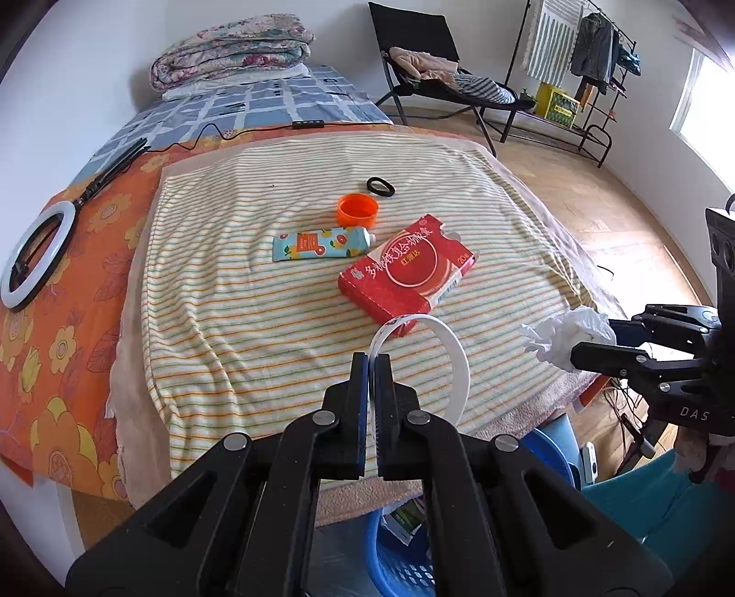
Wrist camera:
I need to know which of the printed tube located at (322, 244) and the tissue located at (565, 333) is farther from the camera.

The printed tube.

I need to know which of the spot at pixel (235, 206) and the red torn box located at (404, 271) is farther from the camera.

The spot at pixel (235, 206).

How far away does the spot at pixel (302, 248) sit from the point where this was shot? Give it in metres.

0.284m.

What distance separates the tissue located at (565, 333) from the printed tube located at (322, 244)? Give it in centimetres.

23.5cm.

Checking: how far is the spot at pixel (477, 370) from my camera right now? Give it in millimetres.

235mm.

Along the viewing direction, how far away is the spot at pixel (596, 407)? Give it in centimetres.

52.9cm.

